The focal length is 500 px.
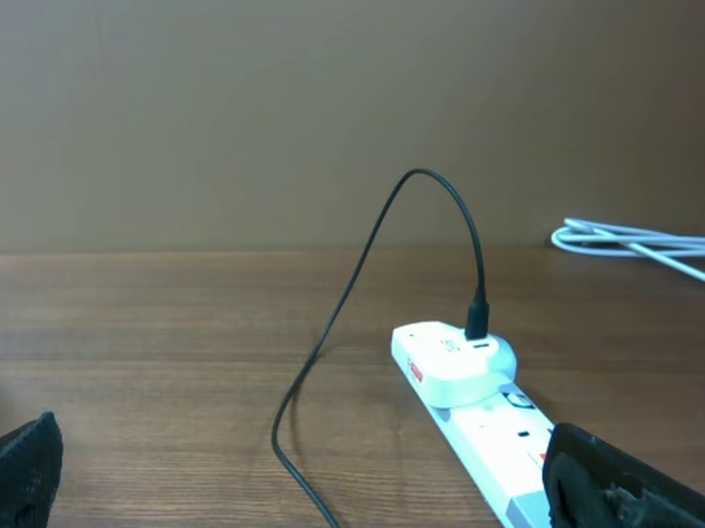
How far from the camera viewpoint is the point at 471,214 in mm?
634

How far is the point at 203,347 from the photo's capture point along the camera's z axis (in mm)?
433

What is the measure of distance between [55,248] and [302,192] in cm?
32.3

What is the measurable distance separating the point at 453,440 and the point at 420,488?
0.136 ft

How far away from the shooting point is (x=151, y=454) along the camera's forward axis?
0.32 meters

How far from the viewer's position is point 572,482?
0.09 m

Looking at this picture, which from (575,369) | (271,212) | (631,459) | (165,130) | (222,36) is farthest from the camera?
(271,212)

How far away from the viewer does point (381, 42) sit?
1.757 ft

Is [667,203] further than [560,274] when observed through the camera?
Yes

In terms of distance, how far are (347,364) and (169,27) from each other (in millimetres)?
391

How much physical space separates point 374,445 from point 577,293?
0.31 m

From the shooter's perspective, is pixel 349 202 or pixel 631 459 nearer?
pixel 631 459

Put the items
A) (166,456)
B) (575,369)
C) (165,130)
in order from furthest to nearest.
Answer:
(165,130)
(575,369)
(166,456)

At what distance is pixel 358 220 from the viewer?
2.043 ft

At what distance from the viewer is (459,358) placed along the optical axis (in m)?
0.34

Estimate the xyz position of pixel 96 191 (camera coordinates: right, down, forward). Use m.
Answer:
(-0.307, -0.088, 0.575)

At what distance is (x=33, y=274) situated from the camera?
0.55 m

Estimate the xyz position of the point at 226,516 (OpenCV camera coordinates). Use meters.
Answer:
(-0.073, 0.146, 0.283)

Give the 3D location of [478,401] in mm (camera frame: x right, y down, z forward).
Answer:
(82, 91, 341)

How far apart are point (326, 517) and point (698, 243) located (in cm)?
57.7

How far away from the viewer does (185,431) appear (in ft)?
1.12

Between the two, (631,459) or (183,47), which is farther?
(183,47)

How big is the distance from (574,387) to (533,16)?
0.38 metres
